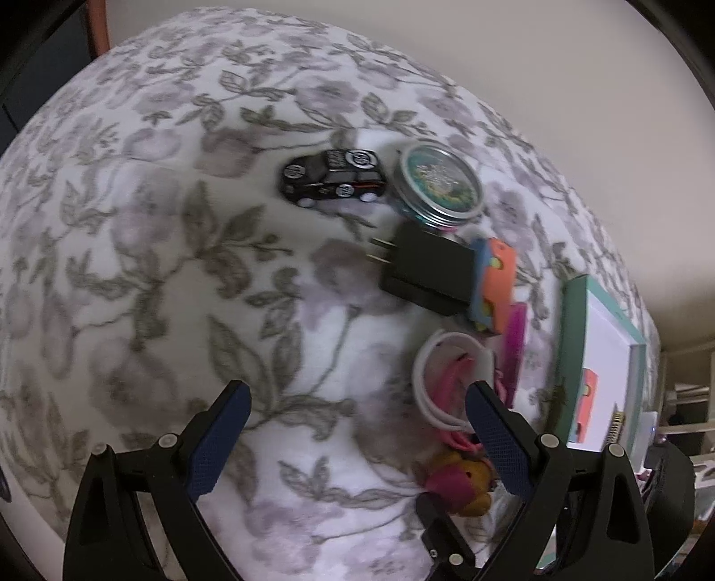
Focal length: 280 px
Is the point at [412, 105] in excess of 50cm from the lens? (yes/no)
no
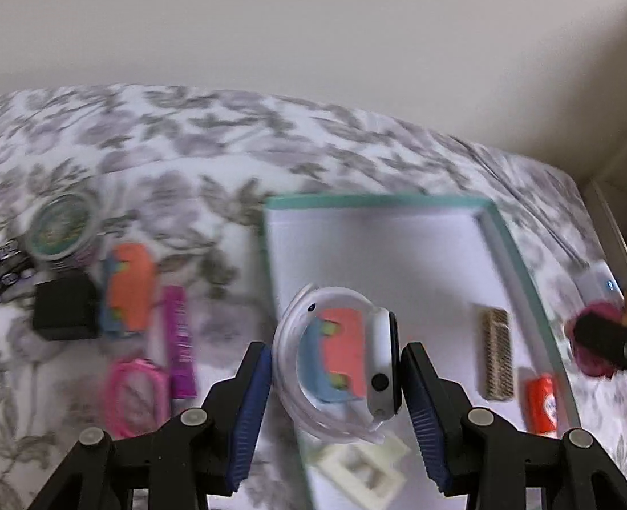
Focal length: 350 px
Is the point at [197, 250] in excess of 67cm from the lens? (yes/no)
no
